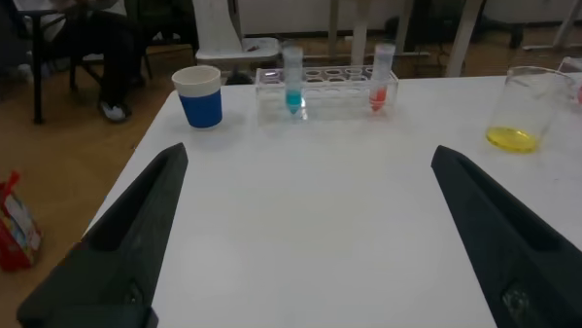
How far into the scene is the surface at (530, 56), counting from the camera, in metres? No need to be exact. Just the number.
2.76
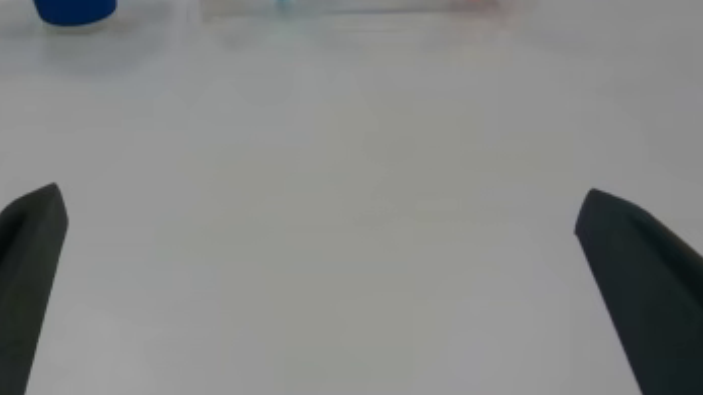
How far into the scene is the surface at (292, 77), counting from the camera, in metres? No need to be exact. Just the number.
0.44
